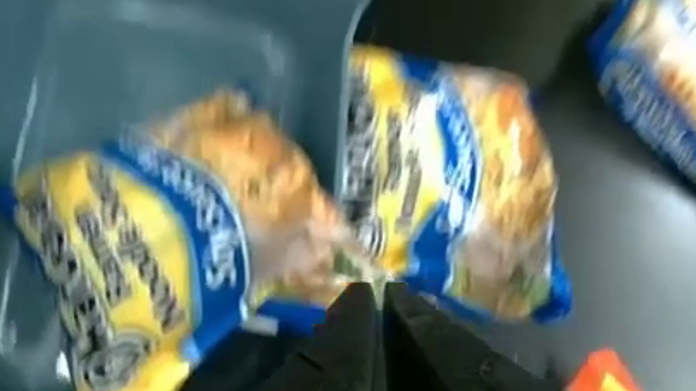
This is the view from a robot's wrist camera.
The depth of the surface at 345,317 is 8.7 cm.
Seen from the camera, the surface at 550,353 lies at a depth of 27.8 cm.
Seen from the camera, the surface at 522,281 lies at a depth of 23.4 cm.
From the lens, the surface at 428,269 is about 22.9 cm away.
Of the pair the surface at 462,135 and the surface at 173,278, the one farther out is the surface at 462,135.
